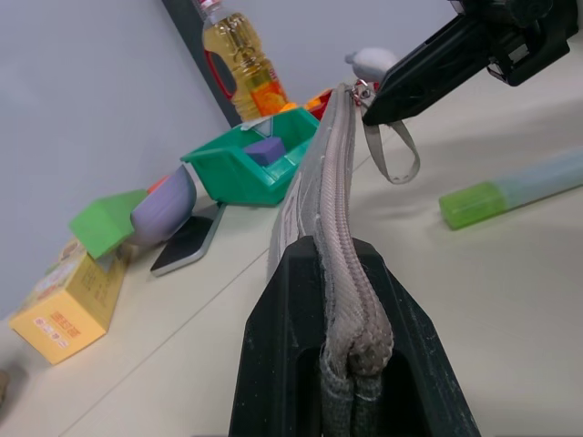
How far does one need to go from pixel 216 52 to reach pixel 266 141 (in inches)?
9.80

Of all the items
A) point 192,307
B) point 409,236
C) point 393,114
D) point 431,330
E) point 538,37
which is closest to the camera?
point 431,330

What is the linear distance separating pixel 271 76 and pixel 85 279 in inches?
17.55

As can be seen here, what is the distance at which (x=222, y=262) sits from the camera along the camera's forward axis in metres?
0.35

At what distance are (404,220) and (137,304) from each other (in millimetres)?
275

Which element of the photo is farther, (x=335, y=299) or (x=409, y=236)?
(x=409, y=236)

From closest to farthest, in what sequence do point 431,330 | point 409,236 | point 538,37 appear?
point 431,330 → point 538,37 → point 409,236

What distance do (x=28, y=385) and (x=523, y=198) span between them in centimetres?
43.2

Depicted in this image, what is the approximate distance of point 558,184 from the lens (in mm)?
216

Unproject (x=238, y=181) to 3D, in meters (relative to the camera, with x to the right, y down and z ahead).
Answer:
(-0.059, -0.044, 0.404)

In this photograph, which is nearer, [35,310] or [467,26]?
[467,26]

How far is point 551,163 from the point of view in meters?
0.22

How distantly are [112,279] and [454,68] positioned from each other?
39.5 centimetres

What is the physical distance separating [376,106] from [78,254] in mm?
362

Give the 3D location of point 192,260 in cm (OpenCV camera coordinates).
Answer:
(-10.5, 4.3, 38.3)

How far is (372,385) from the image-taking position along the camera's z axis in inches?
2.27

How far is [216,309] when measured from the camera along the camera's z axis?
29.0 cm

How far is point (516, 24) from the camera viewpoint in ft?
0.52

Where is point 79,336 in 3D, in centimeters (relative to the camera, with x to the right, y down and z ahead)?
(-19.9, 10.9, 33.5)

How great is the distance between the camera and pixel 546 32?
161 millimetres

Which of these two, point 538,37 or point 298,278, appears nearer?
point 298,278

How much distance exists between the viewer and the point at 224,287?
31.3 centimetres

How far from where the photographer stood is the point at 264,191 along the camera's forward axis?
1.251ft
